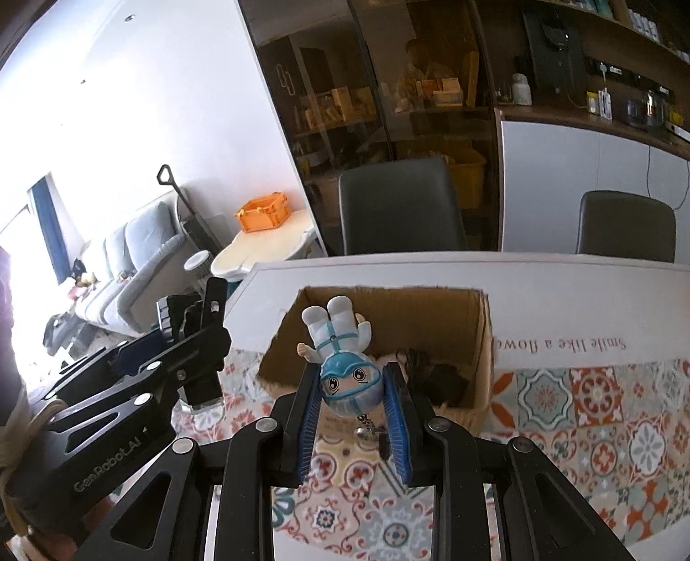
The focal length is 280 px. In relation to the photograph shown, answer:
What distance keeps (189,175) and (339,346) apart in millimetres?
2161

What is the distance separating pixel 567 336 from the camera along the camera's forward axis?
1.147 ft

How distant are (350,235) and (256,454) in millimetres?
915

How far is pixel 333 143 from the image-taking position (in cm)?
110.3

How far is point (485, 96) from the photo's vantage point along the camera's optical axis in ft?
2.479

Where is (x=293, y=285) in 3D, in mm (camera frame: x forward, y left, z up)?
(655, 122, -12)

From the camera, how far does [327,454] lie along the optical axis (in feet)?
1.081

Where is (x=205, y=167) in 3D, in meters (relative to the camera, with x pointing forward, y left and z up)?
(1.672, 0.968, 0.800)

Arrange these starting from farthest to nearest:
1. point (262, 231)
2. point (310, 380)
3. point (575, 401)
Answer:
point (262, 231)
point (575, 401)
point (310, 380)

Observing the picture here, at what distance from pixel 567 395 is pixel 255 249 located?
4.738ft

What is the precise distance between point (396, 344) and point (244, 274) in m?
1.125

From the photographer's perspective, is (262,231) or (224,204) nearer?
(262,231)

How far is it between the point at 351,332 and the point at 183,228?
2040mm

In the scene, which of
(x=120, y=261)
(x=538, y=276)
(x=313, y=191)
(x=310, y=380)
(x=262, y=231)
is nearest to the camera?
(x=310, y=380)

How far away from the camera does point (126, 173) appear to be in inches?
73.62

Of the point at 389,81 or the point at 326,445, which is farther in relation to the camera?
the point at 389,81

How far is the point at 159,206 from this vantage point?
1.804 metres

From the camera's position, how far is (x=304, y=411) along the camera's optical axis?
0.083 metres

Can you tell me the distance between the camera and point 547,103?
0.778 m

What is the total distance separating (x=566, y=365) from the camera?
1.031 feet

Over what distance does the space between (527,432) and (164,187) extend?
2542mm

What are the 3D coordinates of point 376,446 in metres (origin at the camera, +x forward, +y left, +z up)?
(0.322, -0.041, -0.217)
